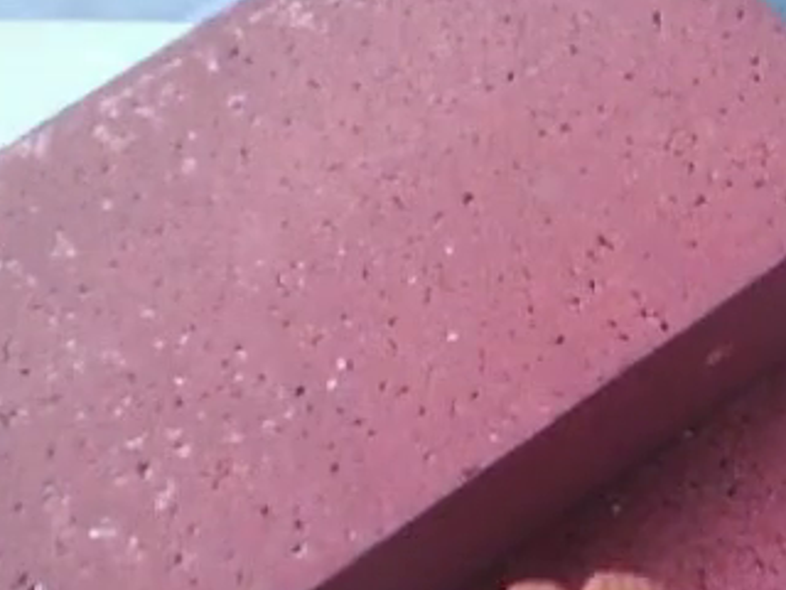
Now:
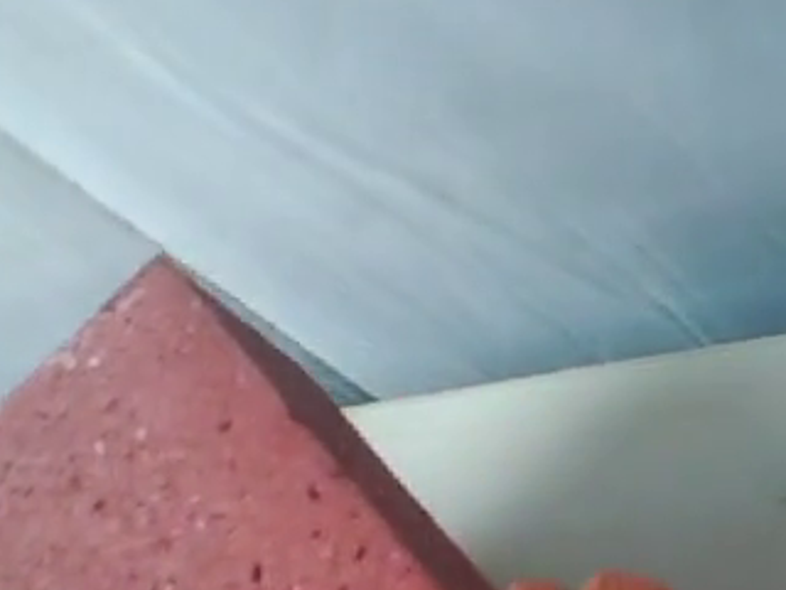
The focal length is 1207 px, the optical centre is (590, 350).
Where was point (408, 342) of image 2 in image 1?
out of view
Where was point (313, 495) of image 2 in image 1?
out of view
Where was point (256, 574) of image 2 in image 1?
[655, 28]
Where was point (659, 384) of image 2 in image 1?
out of view
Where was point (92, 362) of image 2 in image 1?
out of view
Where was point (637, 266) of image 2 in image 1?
out of view
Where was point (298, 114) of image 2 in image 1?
out of view
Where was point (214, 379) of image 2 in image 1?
out of view
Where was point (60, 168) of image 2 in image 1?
out of view
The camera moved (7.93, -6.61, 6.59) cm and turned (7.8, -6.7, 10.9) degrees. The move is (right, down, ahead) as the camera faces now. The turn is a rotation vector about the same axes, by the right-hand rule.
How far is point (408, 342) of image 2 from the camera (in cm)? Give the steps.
In image 1: out of view, so can't triangulate
Depth by eye ≈ 34.0 cm
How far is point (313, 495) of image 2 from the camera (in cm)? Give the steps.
In image 1: out of view, so can't triangulate
Depth by eye ≈ 17.6 cm
